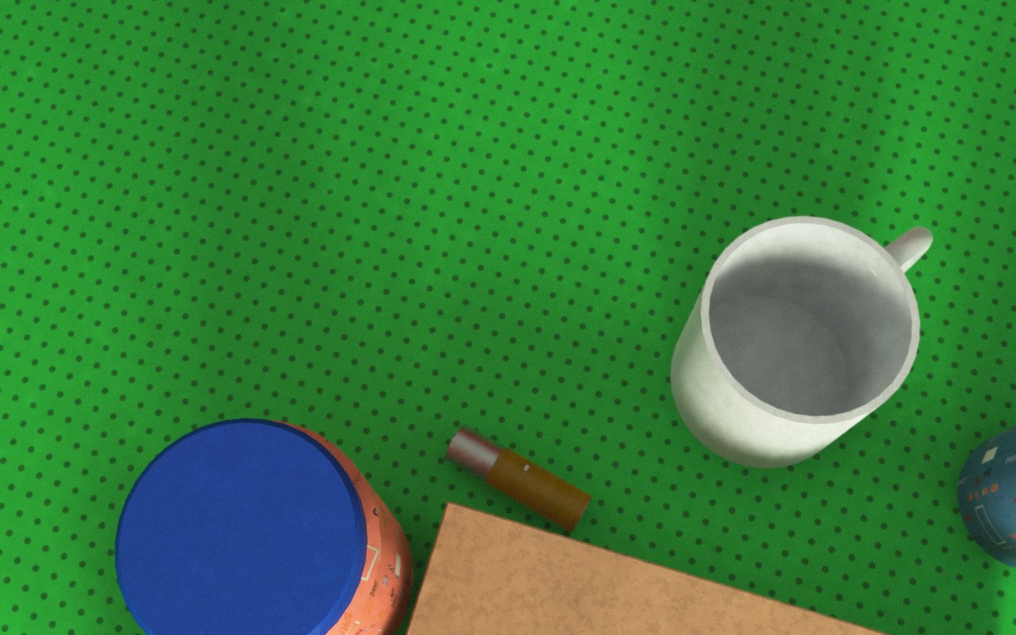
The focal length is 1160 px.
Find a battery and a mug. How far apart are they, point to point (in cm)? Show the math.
Battery: pixel (517, 477), depth ≈ 50.4 cm
Mug: pixel (796, 339), depth ≈ 53.6 cm
Offset in the image plane ≈ 14.1 cm
Depth offset = 53.6 - 50.4 = 3.2 cm
Straight-line distance = sqrt(offset in the image plane^2 + depth offset^2) = sqrt(14.1^2 + 3.2^2) = 14.5 cm
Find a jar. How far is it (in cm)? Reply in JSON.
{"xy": [259, 538], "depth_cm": 36.6}
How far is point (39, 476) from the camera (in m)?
0.524
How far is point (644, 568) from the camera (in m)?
0.444
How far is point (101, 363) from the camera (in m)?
0.540
